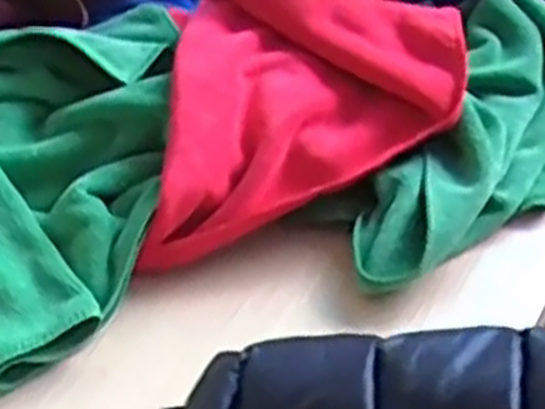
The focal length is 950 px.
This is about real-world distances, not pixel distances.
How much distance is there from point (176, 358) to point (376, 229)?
0.139m

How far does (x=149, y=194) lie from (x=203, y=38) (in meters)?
0.125

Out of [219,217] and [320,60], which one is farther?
[320,60]

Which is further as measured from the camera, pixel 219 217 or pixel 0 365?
pixel 219 217

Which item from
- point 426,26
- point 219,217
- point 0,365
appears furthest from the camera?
point 426,26

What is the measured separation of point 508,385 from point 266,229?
1.014 feet

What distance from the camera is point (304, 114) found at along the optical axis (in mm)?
587

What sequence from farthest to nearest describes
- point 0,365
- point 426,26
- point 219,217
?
1. point 426,26
2. point 219,217
3. point 0,365

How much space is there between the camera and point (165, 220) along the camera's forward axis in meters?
0.550

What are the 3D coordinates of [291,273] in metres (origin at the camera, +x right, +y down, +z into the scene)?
(0.011, 0.041, 0.566)

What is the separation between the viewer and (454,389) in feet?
0.958

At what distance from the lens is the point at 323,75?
63.3 cm

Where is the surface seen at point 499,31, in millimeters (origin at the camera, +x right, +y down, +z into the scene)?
(168, -128, 711)

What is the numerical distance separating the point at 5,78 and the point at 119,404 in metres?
0.242

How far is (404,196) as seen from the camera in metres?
0.565

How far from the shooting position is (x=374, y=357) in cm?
30.6

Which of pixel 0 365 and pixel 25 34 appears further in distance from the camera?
pixel 25 34

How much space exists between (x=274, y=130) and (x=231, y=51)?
2.83 inches

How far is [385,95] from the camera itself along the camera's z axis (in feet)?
2.024

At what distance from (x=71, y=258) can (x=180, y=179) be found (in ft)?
0.252

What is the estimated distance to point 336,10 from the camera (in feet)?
2.064

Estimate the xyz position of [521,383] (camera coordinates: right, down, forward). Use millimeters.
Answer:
(74, 53, 288)

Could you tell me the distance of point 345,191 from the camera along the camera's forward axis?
0.584 m
